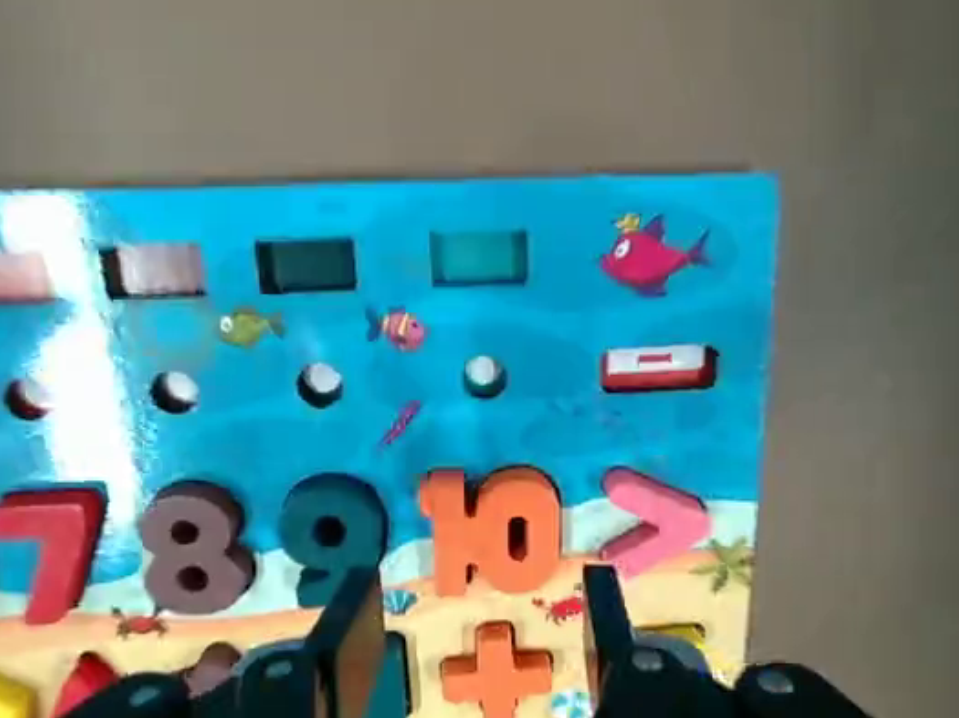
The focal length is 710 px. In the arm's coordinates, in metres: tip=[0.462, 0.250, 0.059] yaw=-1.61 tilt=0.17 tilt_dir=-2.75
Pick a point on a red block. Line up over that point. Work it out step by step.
Red block: at (61, 519)
Going straight down, the gripper lands at: (483, 499)
Offset right in the image: about -0.115 m
Offset up in the image: about -0.002 m
Image right, in the arm's axes = (cos(yaw), sin(yaw)) = (cos(-1.61), sin(-1.61)) = (-0.039, -0.999)
Image up, in the arm's axes = (-sin(yaw), cos(yaw)) = (0.999, -0.039)
Move = offset right * image right + offset up * image up = -0.115 * (-0.039, -0.999) + (-0.002) * (0.999, -0.039) = (0.002, 0.115) m
Goal = tip + move = (0.462, 0.250) + (0.002, 0.115) = (0.464, 0.365) m
Length of the move = sqrt(0.002^2 + 0.115^2) = 0.115 m
Lined up before the move (within 0.02 m)? 0.115 >= 0.02, so no
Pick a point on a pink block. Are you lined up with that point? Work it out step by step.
Pink block: at (674, 519)
Going straight down, the gripper lands at: (483, 499)
Offset right in the image: about 0.056 m
Offset up in the image: about -0.012 m
Image right, in the arm's axes = (cos(yaw), sin(yaw)) = (cos(-1.61), sin(-1.61)) = (-0.039, -0.999)
Image up, in the arm's axes = (-sin(yaw), cos(yaw)) = (0.999, -0.039)
Move = offset right * image right + offset up * image up = 0.056 * (-0.039, -0.999) + (-0.012) * (0.999, -0.039) = (-0.014, -0.055) m
Goal = tip + move = (0.462, 0.250) + (-0.014, -0.055) = (0.448, 0.195) m
Length of the move = sqrt((-0.014)^2 + (-0.055)^2) = 0.057 m
Lined up (within 0.02 m)? 0.057 >= 0.02, so no
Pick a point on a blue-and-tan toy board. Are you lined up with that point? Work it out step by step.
Blue-and-tan toy board: at (220, 397)
Going straight down, the gripper lands at: (483, 499)
Offset right in the image: about -0.070 m
Offset up in the image: about 0.030 m
Image right, in the arm's axes = (cos(yaw), sin(yaw)) = (cos(-1.61), sin(-1.61)) = (-0.039, -0.999)
Image up, in the arm's axes = (-sin(yaw), cos(yaw)) = (0.999, -0.039)
Move = offset right * image right + offset up * image up = -0.070 * (-0.039, -0.999) + 0.030 * (0.999, -0.039) = (0.033, 0.069) m
Goal = tip + move = (0.462, 0.250) + (0.033, 0.069) = (0.495, 0.319) m
Length of the move = sqrt(0.033^2 + 0.069^2) = 0.076 m
Lined up (within 0.02 m)? 0.076 >= 0.02, so no
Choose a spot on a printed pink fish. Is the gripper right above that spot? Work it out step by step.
Printed pink fish: at (638, 260)
Going straight down, the gripper lands at: (483, 499)
Offset right in the image: about 0.043 m
Offset up in the image: about 0.065 m
Image right, in the arm's axes = (cos(yaw), sin(yaw)) = (cos(-1.61), sin(-1.61)) = (-0.039, -0.999)
Image up, in the arm's axes = (-sin(yaw), cos(yaw)) = (0.999, -0.039)
Move = offset right * image right + offset up * image up = 0.043 * (-0.039, -0.999) + 0.065 * (0.999, -0.039) = (0.063, -0.045) m
Goal = tip + move = (0.462, 0.250) + (0.063, -0.045) = (0.525, 0.205) m
Length of the move = sqrt(0.063^2 + (-0.045)^2) = 0.077 m
Lined up (within 0.02 m)? 0.077 >= 0.02, so no
